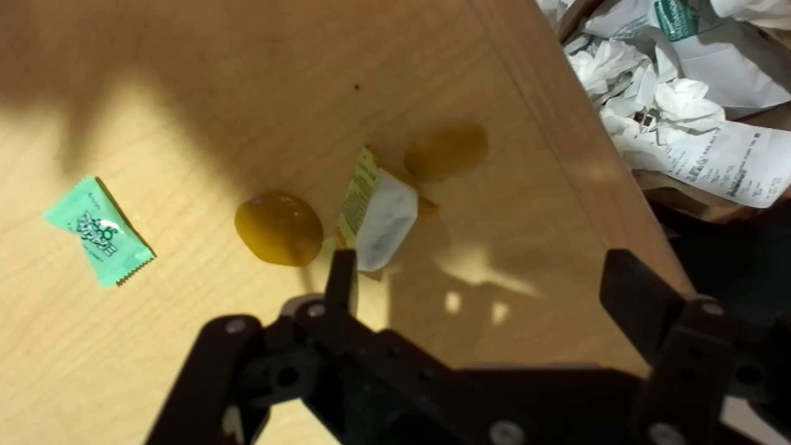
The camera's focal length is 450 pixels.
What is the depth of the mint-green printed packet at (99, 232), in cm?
25.3
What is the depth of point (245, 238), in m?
0.239
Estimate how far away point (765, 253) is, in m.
0.501
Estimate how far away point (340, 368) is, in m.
0.097
